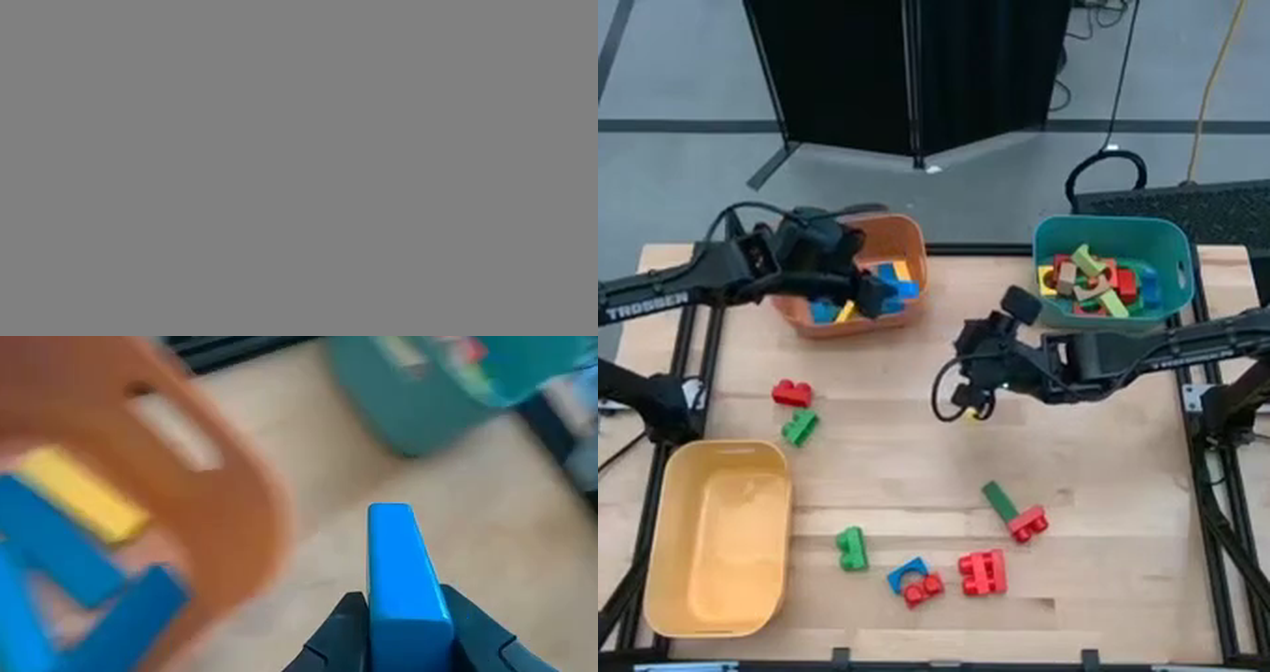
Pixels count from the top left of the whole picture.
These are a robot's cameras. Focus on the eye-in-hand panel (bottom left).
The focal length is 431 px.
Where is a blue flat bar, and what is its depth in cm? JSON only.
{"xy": [406, 585], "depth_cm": 8.8}
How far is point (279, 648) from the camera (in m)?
0.303
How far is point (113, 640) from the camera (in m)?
0.233
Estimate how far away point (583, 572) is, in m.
0.517
